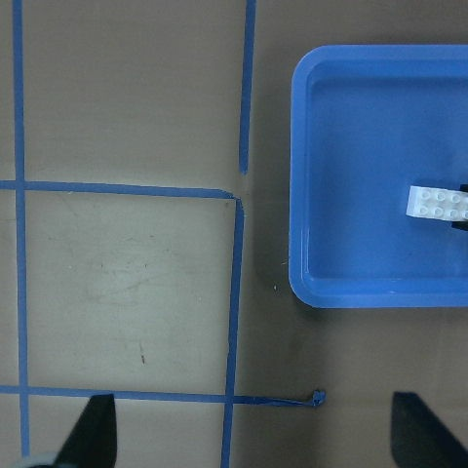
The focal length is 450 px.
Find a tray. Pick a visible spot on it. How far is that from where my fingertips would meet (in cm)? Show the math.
Where the fingertips would meet: pixel (255, 398), depth ≈ 16.0 cm
Tray: pixel (390, 117), depth ≈ 48.0 cm
Ahead = object depth - fingertip depth = 48.0 - 16.0 = 32.0 cm
Right of the fingertips ≈ 16.8 cm
Down from the fingertips ≈ -18.3 cm
Distance = sqrt(ahead^2 + right^2 + down^2) = sqrt(32.0^2 + 16.8^2 + (-18.3)^2) = 40.5 cm
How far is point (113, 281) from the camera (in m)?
0.509
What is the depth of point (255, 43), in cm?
47.0
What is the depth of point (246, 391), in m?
0.529
